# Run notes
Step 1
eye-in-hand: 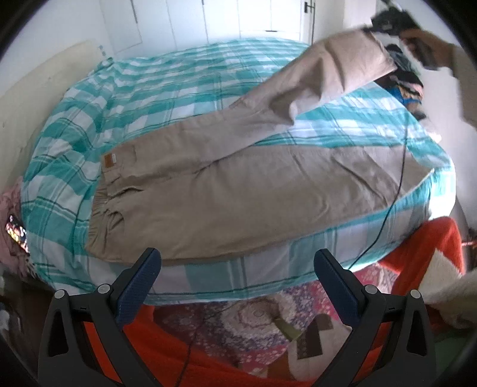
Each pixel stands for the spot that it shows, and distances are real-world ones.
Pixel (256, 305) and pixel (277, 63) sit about 44.6 inches from each other.
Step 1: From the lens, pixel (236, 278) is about 11.3 inches away.
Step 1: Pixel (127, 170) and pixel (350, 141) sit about 23.5 inches from each other.
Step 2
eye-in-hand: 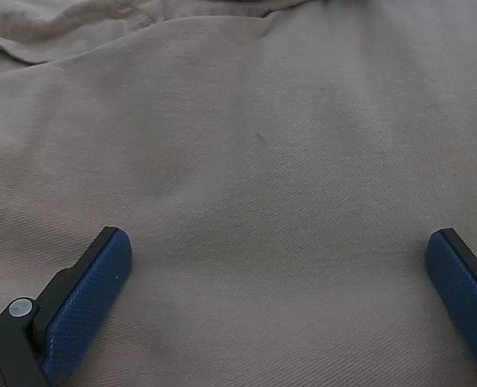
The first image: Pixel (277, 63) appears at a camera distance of 29.6 inches.
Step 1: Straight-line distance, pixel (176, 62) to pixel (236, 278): 50.3 inches.
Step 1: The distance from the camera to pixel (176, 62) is 36.7 inches.
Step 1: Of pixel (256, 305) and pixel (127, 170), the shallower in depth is pixel (127, 170).
